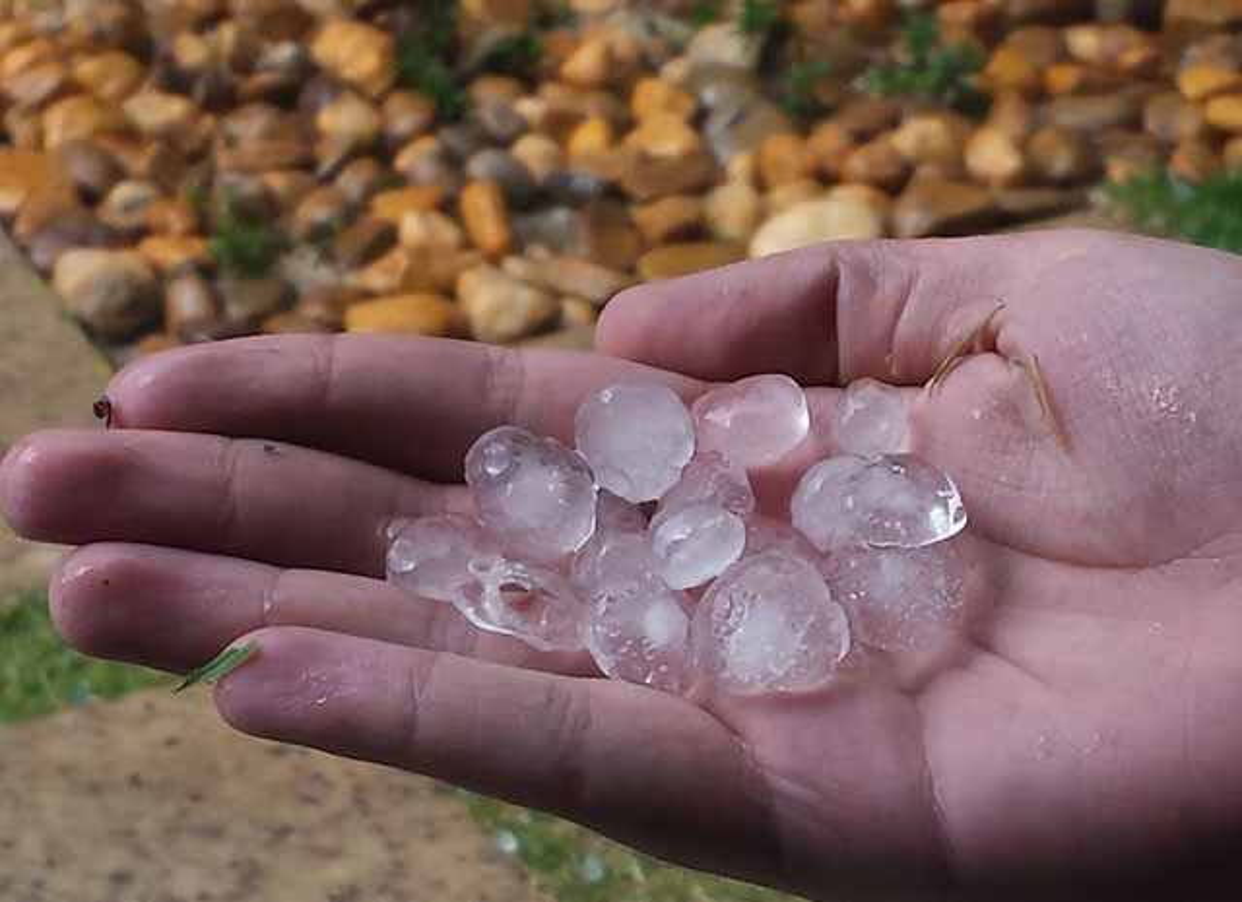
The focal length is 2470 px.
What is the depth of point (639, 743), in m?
0.285
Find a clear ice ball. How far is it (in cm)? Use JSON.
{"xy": [769, 627], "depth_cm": 30.8}
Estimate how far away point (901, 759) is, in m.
0.295
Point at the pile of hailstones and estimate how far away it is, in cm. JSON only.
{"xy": [699, 538], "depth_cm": 32.6}
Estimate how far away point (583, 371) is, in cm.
35.2
